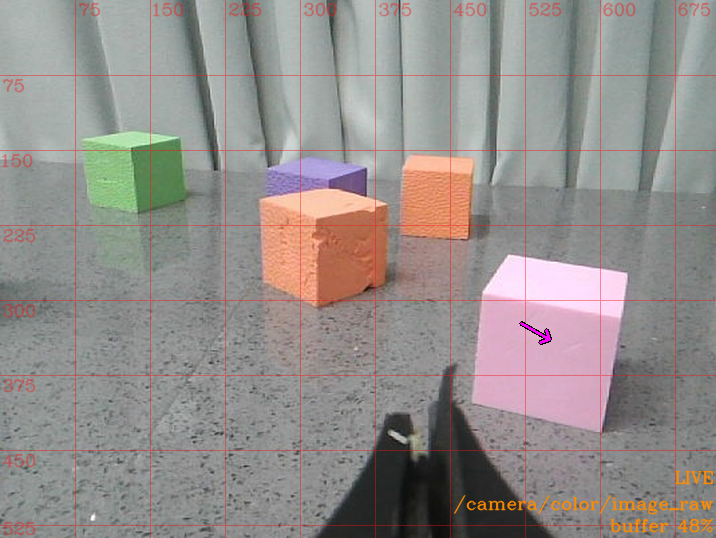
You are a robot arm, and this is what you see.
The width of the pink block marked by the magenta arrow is 2.4 inches.
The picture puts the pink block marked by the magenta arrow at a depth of 11.8 inches.
